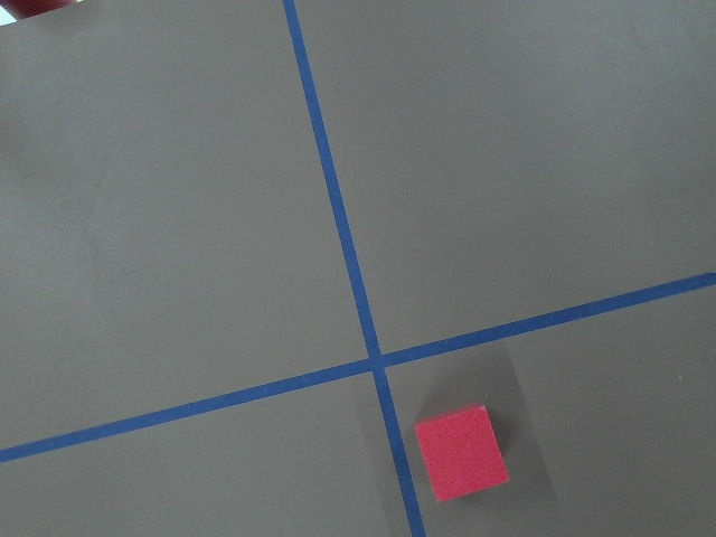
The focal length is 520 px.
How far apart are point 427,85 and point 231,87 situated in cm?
17.4

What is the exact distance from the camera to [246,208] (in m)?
0.442

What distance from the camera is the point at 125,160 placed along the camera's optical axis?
18.15 inches

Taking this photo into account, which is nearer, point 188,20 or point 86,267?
point 86,267

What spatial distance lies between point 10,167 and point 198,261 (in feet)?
0.670

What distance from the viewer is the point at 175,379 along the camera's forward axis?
422 millimetres

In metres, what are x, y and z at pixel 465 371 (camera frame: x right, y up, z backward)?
(0.083, -0.078, -0.401)

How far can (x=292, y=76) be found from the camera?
1.509 feet

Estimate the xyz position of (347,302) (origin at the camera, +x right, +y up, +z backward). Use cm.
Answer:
(-0.9, -2.6, -41.9)

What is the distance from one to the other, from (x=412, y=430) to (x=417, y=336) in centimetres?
7.2

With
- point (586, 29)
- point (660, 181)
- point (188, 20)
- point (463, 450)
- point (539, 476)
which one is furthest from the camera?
point (188, 20)

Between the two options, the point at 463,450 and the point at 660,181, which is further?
the point at 660,181

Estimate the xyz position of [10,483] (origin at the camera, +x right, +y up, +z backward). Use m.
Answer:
(-0.283, -0.173, -0.419)

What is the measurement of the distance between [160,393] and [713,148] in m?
0.486

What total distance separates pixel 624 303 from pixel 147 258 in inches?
15.30

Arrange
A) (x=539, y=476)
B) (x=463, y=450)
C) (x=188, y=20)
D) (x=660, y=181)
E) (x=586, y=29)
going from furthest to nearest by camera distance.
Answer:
(x=188, y=20)
(x=586, y=29)
(x=660, y=181)
(x=539, y=476)
(x=463, y=450)

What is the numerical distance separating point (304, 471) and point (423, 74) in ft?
1.122

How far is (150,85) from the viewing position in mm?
472

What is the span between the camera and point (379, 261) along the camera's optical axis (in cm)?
42.3

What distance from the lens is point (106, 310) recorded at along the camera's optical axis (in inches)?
17.23

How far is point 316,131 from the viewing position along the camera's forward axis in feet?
1.471

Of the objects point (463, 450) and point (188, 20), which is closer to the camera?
point (463, 450)

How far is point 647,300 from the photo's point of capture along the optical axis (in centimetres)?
39.8
